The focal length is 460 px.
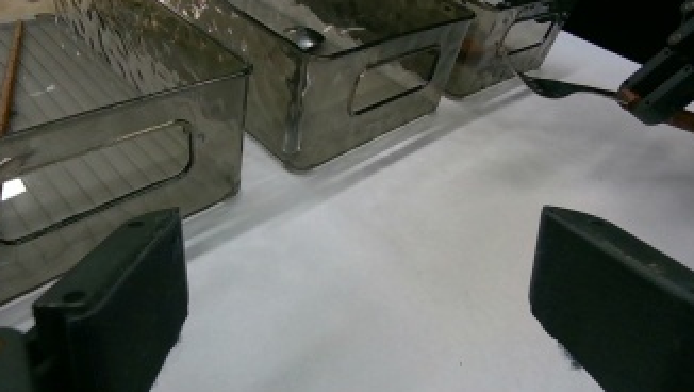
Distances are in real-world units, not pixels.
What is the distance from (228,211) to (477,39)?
233 millimetres

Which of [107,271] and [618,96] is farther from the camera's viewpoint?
[618,96]

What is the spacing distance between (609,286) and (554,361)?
15.9 cm

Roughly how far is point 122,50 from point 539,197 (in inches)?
11.40

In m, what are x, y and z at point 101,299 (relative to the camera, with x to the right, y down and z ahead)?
(-0.035, 0.015, 0.063)

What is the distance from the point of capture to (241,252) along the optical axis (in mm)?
226

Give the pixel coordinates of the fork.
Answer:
(563,86)

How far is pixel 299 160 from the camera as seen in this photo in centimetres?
27.1

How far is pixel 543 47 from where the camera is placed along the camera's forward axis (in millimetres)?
442

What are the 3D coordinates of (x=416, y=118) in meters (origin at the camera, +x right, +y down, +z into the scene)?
(0.051, -0.058, 0.351)

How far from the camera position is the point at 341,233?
25.0 centimetres

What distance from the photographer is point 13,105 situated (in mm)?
270

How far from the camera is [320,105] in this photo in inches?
9.86

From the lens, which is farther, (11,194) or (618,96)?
(618,96)

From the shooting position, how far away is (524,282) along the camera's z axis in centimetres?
24.8

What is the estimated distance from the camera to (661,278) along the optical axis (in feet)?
0.23

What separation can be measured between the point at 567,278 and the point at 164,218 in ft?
0.26

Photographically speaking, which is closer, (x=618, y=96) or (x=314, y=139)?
(x=314, y=139)
